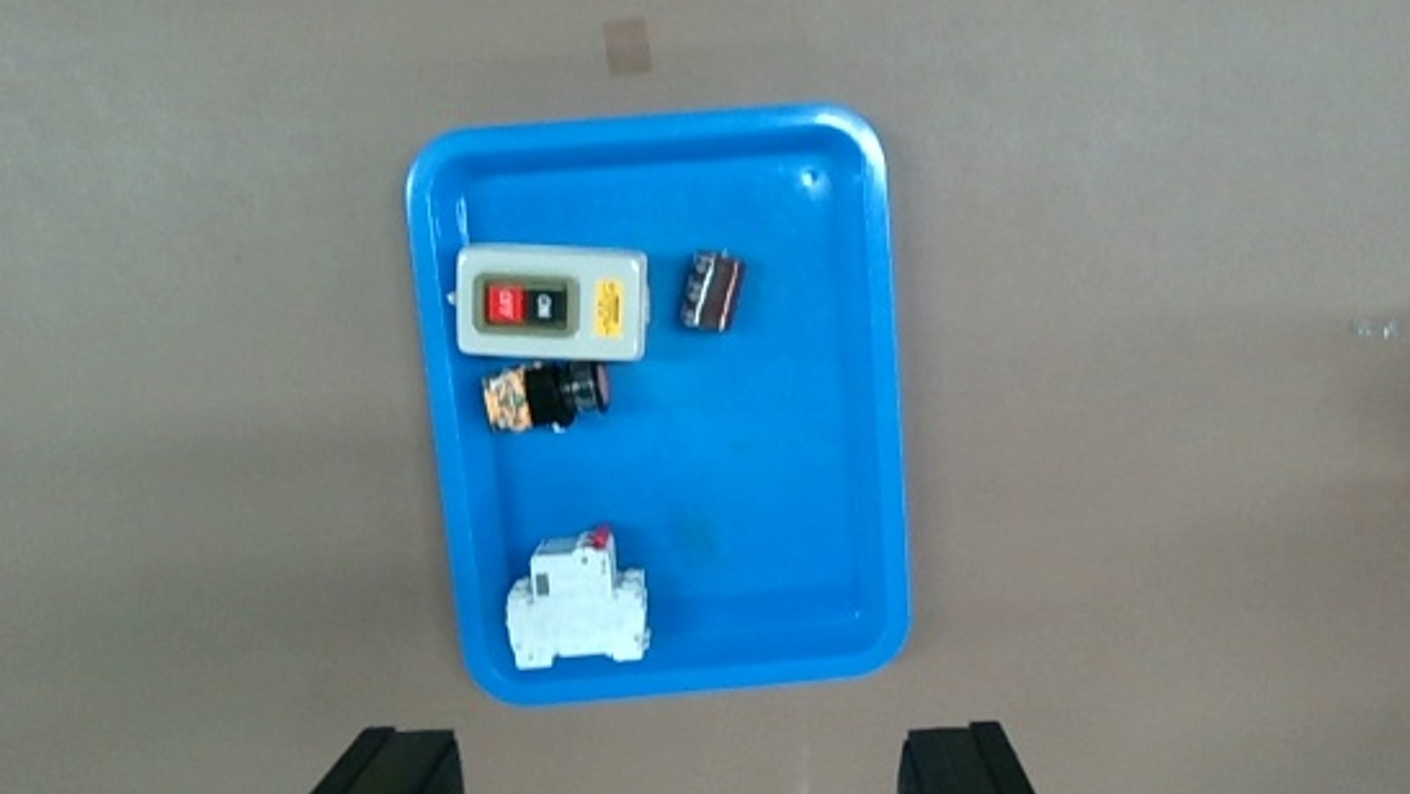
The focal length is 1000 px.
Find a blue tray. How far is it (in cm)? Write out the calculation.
Location: (741, 467)
Edge pixels: (641, 119), (683, 690)
Apparent size = sqrt((683 - 641)^2 + (690 - 119)^2) = 573 px
Real size: about 32.9 cm
Distance from the camera = focal length * real size / apparent size = 1000 * 32.9 / 573 = 57.4 cm
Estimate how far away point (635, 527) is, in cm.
60.6
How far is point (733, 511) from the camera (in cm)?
60.7
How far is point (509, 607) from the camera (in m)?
0.571
